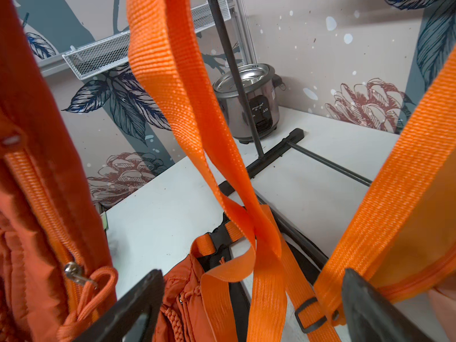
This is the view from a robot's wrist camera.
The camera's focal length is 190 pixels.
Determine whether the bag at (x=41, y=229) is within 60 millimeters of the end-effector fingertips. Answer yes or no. no
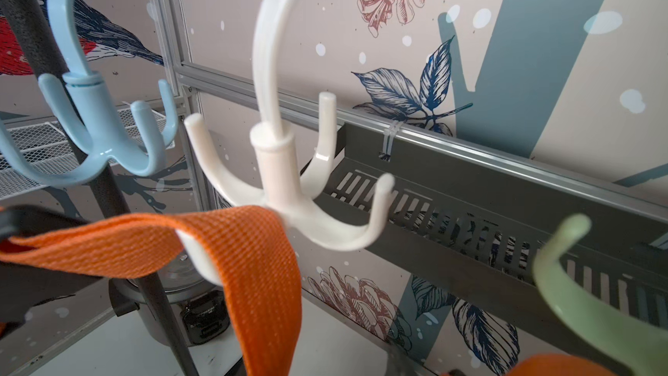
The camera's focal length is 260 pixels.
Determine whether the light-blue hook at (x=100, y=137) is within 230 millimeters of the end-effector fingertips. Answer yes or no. yes
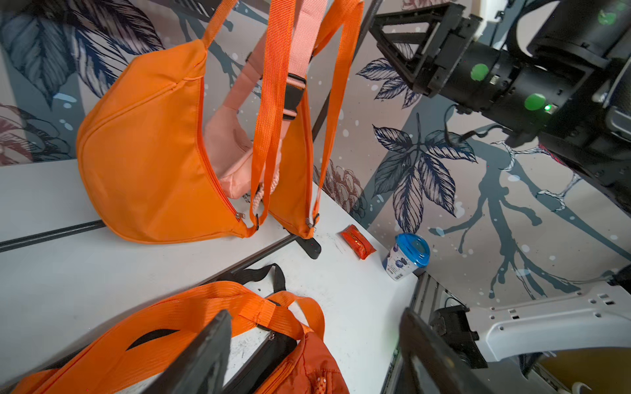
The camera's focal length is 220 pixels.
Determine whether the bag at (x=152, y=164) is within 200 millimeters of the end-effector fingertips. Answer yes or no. no
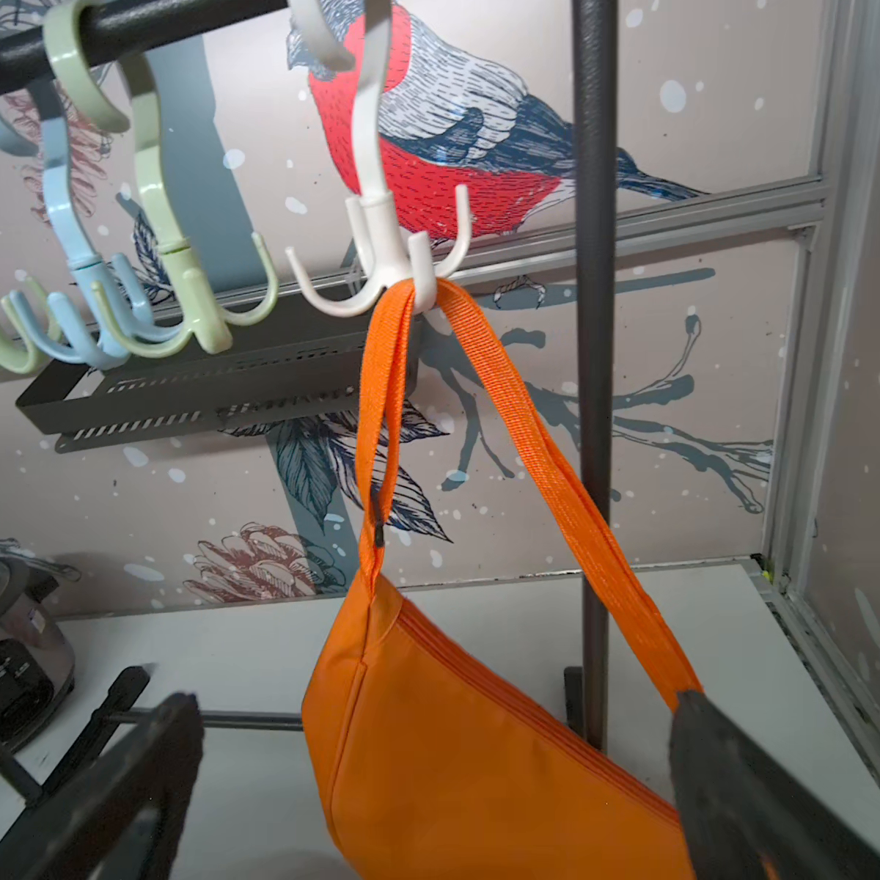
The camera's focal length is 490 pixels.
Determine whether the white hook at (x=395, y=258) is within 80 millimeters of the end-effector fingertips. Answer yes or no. no
